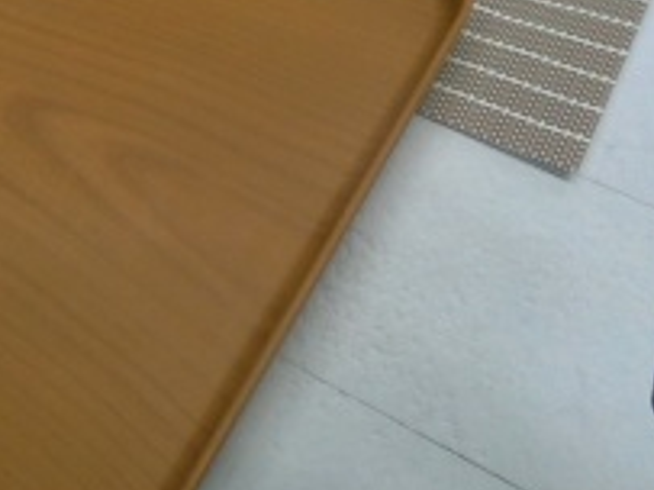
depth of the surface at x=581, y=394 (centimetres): 18.7
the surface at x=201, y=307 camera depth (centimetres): 18.5
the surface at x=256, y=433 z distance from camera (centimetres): 17.5
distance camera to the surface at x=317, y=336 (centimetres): 18.7
